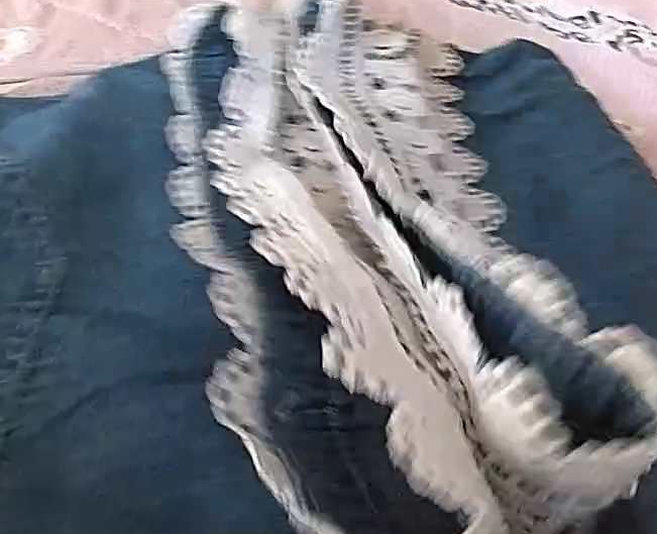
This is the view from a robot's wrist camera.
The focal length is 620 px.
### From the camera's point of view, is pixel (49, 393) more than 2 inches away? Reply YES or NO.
YES

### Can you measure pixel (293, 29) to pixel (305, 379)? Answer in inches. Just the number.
4.7

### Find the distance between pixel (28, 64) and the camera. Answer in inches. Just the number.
8.8

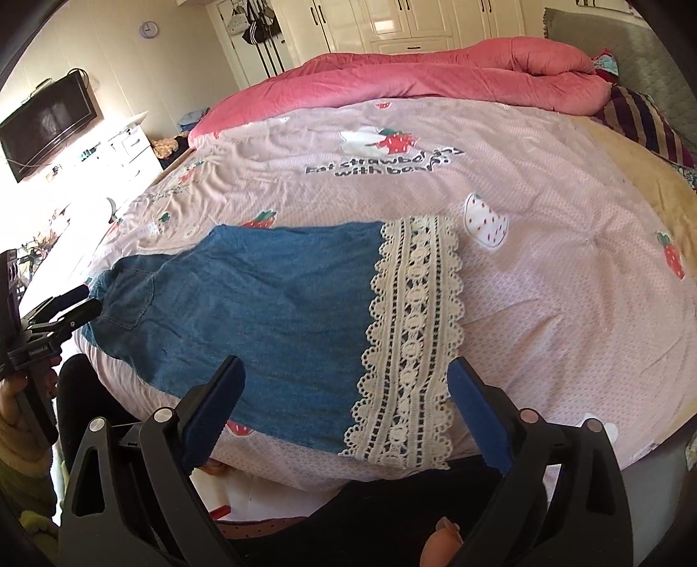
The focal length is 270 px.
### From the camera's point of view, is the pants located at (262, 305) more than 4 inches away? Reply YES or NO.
YES

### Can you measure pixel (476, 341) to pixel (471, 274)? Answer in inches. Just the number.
2.2

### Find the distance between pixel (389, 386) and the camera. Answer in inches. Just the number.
6.6

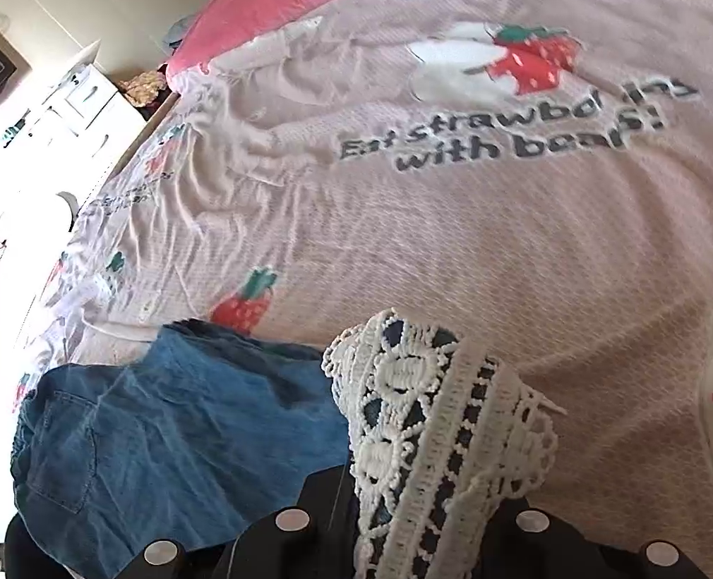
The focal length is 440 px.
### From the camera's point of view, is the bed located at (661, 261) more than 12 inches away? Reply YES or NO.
NO

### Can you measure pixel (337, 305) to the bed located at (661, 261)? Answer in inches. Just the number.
6.5

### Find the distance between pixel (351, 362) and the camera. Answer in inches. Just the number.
4.0

